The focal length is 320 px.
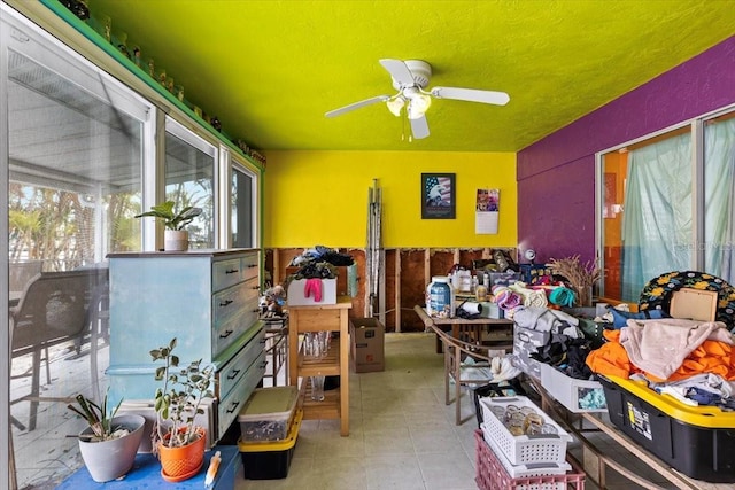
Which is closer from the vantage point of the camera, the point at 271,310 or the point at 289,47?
the point at 289,47

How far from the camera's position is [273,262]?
4.76m

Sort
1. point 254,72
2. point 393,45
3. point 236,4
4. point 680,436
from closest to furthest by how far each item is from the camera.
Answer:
point 680,436
point 236,4
point 393,45
point 254,72

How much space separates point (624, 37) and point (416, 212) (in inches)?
120

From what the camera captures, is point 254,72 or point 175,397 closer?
point 175,397

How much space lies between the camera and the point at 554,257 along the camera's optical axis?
13.4ft

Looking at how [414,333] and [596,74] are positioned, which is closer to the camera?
[596,74]

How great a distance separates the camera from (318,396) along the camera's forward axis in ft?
8.30

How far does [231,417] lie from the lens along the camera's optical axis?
1756 millimetres

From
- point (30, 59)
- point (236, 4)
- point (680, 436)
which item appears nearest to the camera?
point (680, 436)

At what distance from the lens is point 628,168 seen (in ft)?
9.96

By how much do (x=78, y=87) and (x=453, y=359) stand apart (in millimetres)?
3308

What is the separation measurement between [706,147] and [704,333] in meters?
1.92

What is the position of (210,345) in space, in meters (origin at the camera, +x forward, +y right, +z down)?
(1.57, -0.76, 0.49)

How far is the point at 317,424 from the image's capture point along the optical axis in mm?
2475

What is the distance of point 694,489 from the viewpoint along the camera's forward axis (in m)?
1.04

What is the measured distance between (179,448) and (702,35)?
368cm

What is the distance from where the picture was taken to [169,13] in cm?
182

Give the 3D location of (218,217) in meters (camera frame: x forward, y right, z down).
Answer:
(3.39, -1.56, -0.29)

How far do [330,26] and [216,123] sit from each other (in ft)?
5.59

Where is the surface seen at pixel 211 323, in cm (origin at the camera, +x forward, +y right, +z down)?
(157, -76, 38)

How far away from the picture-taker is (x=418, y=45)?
2111 millimetres

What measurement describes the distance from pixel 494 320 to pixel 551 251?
206 cm
